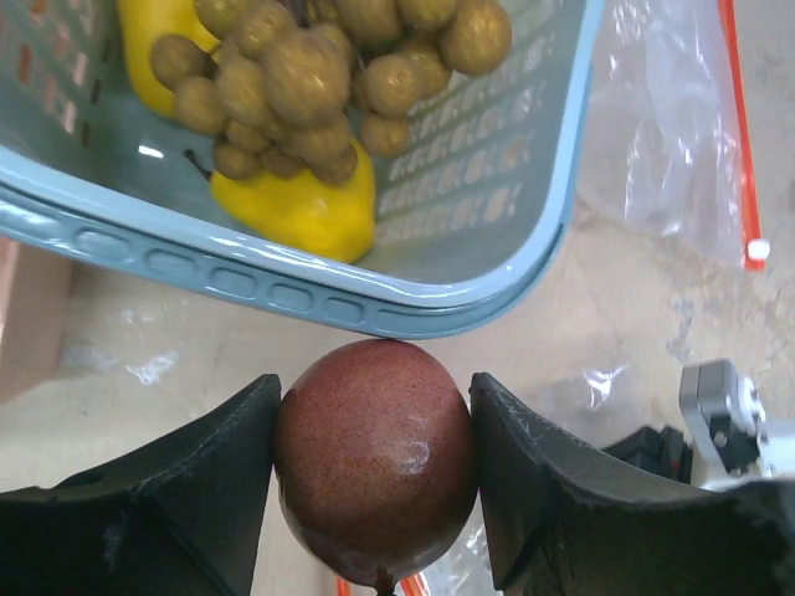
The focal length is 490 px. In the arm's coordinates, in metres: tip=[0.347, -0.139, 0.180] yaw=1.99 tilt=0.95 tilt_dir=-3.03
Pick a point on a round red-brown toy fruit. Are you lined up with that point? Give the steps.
Round red-brown toy fruit: pixel (375, 460)
Spot straight below the gripper: (377, 383)
Offset right in the picture ≈ -0.014 m
Offset up in the picture ≈ -0.014 m
Picture right, in the arm's axes = (cos(yaw), sin(yaw)) = (cos(1.99), sin(1.99)) = (-0.407, 0.913)
Picture up, in the arm's axes = (-sin(yaw), cos(yaw)) = (-0.913, -0.407)
Move = offset right × picture right + offset up × picture up = -0.014 × (-0.407, 0.913) + (-0.014) × (-0.913, -0.407) = (0.018, -0.007) m
Goal = tip + move = (0.347, -0.139) + (0.018, -0.007) = (0.365, -0.146) m
Distance to move = √(0.018² + (-0.007)²) = 0.019 m
Lined up (within 0.02 m)? 0.019 < 0.02, so yes
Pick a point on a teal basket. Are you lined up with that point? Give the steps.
Teal basket: pixel (373, 311)
Spot straight below the gripper: (377, 383)
Offset right in the picture ≈ -0.008 m
Offset up in the picture ≈ 0.021 m
Picture right, in the arm's axes = (cos(yaw), sin(yaw)) = (cos(1.99), sin(1.99)) = (-0.407, 0.913)
Picture up, in the arm's axes = (-sin(yaw), cos(yaw)) = (-0.913, -0.407)
Move = offset right × picture right + offset up × picture up = -0.008 × (-0.407, 0.913) + 0.021 × (-0.913, -0.407) = (-0.016, -0.016) m
Goal = tip + move = (0.347, -0.139) + (-0.016, -0.016) = (0.331, -0.155) m
Distance to move = √((-0.016)² + (-0.016)²) = 0.023 m
Lined up (within 0.02 m)? 0.023 ≥ 0.02, so no
